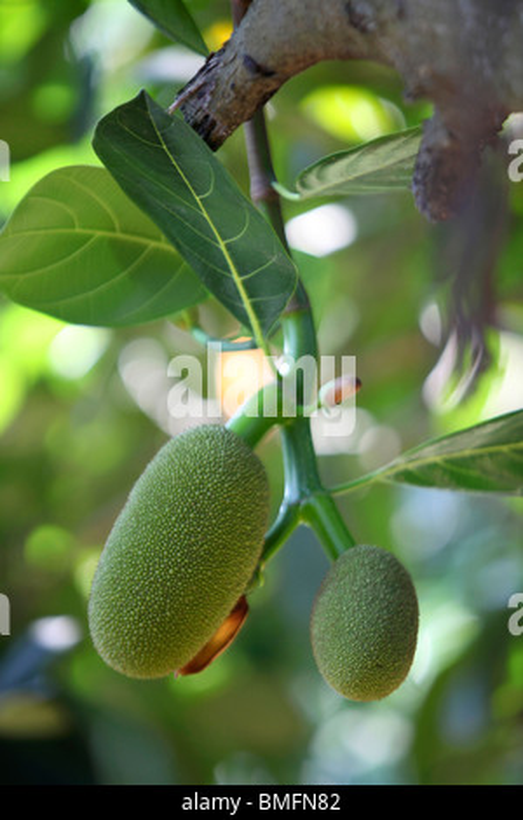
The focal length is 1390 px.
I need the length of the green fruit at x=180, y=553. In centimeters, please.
About 12.1 centimetres.

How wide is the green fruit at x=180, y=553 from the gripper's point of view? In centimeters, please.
The green fruit at x=180, y=553: about 6.6 centimetres.

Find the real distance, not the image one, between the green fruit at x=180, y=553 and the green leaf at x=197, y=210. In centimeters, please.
Somewhere around 15.4 centimetres.

